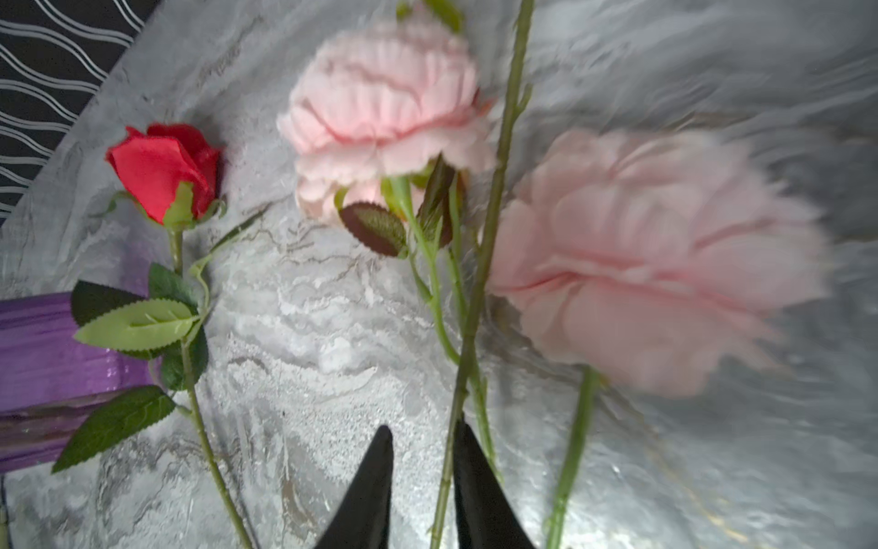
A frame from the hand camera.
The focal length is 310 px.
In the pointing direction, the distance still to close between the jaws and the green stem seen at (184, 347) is 3.8 in.
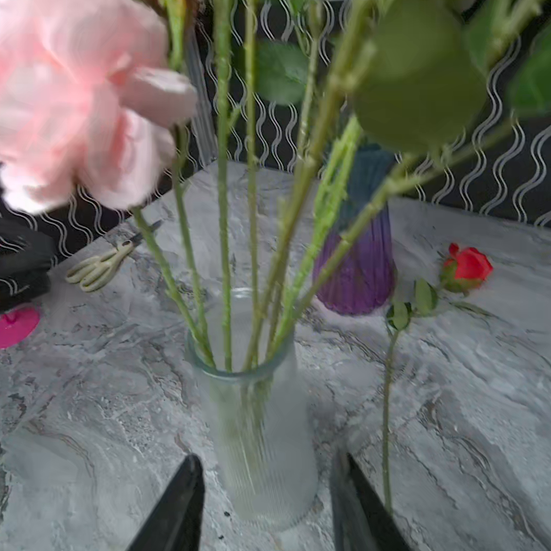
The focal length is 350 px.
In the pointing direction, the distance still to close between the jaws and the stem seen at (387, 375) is 9.6 in.
